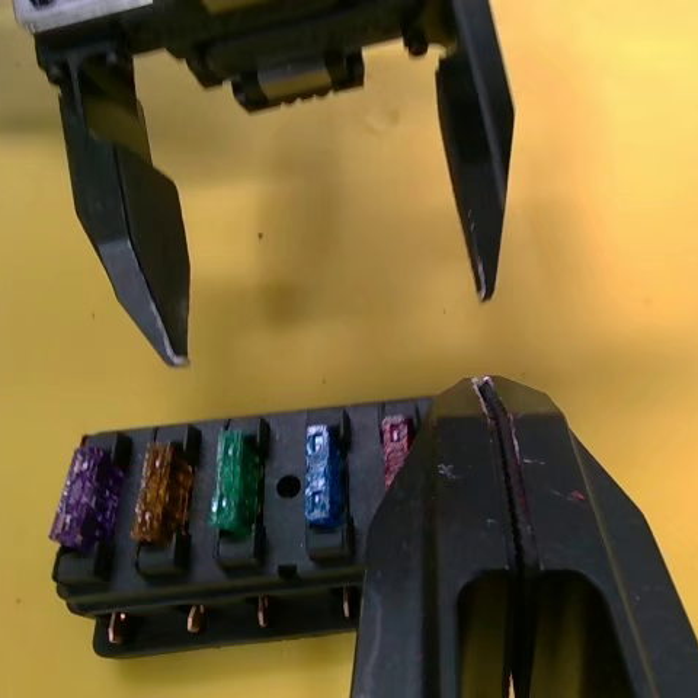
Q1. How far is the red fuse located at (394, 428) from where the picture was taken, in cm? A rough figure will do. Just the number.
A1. 12

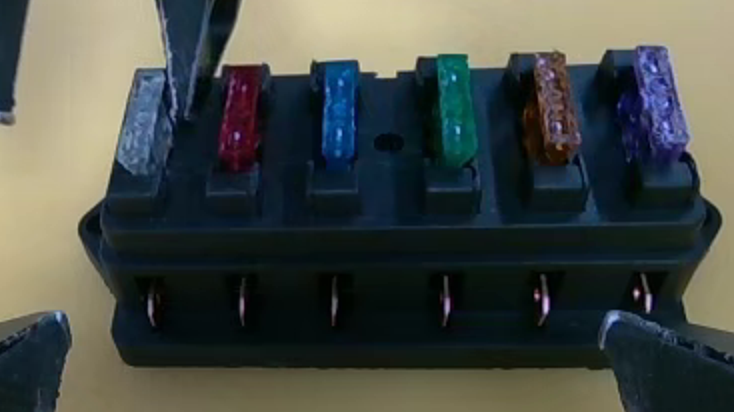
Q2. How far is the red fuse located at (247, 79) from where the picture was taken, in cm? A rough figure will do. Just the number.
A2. 13

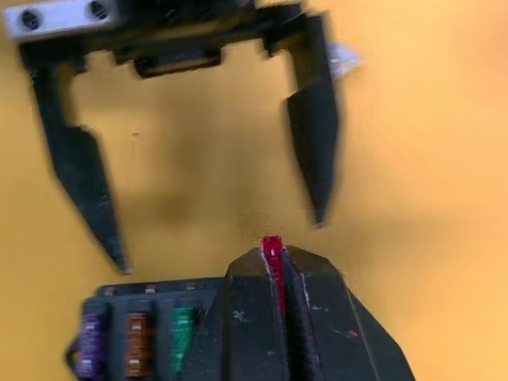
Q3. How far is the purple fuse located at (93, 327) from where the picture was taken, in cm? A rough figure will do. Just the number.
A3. 14

